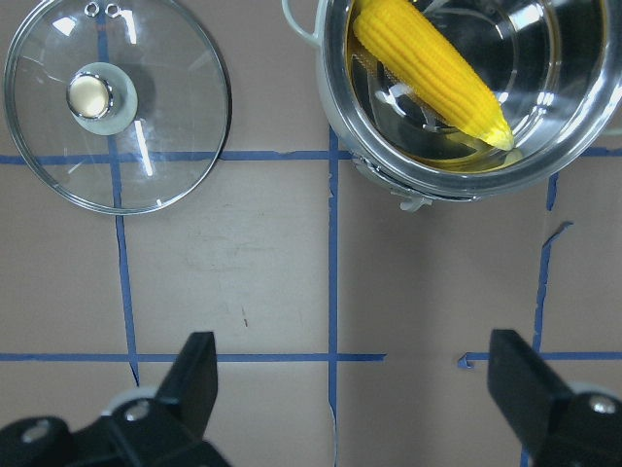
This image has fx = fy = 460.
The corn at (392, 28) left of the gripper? No.
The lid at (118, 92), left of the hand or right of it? left
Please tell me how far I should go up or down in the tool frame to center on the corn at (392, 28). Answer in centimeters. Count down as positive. -16
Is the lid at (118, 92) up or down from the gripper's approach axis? up
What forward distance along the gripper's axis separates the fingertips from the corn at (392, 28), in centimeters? 26
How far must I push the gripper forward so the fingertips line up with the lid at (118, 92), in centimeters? 30
